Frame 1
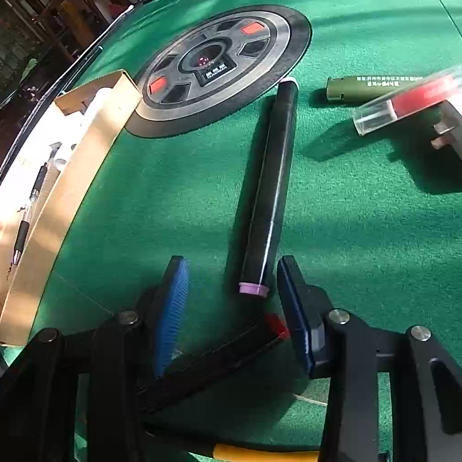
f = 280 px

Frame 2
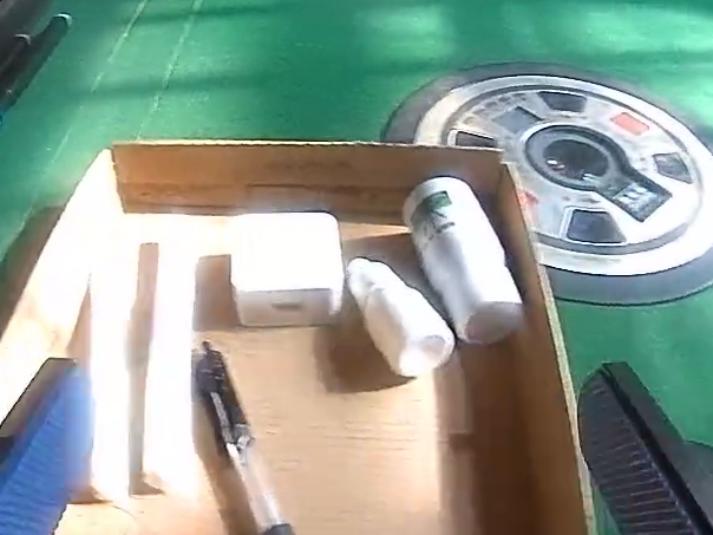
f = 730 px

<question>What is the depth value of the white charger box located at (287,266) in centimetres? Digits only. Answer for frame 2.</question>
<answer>30.7</answer>
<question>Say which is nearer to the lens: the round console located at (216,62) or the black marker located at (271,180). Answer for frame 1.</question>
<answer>black marker</answer>
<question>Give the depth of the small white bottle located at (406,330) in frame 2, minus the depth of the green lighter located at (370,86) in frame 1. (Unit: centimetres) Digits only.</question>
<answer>12.4</answer>
